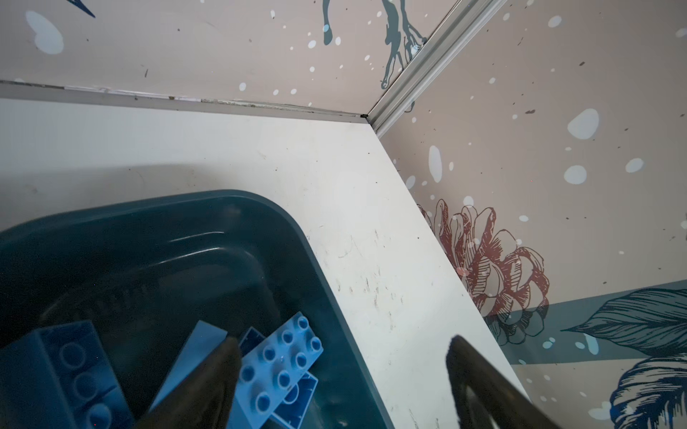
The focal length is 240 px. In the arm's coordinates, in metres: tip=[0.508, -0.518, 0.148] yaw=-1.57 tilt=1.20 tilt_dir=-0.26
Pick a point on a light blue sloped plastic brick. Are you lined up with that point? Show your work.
Light blue sloped plastic brick: at (277, 362)
Spot straight below the gripper: (269, 369)
Gap right in the image ≈ 0.005 m
Gap up in the image ≈ 0.004 m
Image right, in the arm's axes = (cos(yaw), sin(yaw)) = (cos(-1.57), sin(-1.57)) = (0.001, -1.000)
Image up, in the arm's axes = (-sin(yaw), cos(yaw)) = (1.000, 0.001)
Move = gap right × image right + gap up × image up = 0.005 × (0.001, -1.000) + 0.004 × (1.000, 0.001) = (0.004, -0.005) m
New position = tip + move = (0.508, -0.518) + (0.004, -0.005) = (0.512, -0.523) m
Distance to move = √(0.004² + (-0.005)²) = 0.006 m
Lined up (within 0.02 m)? 0.006 < 0.02, so yes
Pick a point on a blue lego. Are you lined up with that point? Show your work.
Blue lego: at (61, 388)
Spot straight below the gripper: (269, 369)
Gap right in the image ≈ -0.089 m
Gap up in the image ≈ -0.009 m
Image right, in the arm's axes = (cos(yaw), sin(yaw)) = (cos(-1.57), sin(-1.57)) = (0.001, -1.000)
Image up, in the arm's axes = (-sin(yaw), cos(yaw)) = (1.000, 0.001)
Move = gap right × image right + gap up × image up = -0.089 × (0.001, -1.000) + (-0.009) × (1.000, 0.001) = (-0.009, 0.089) m
New position = tip + move = (0.508, -0.518) + (-0.009, 0.089) = (0.499, -0.429) m
Distance to move = √((-0.009)² + 0.089²) = 0.089 m
Lined up (within 0.02 m)? 0.089 ≥ 0.02, so no
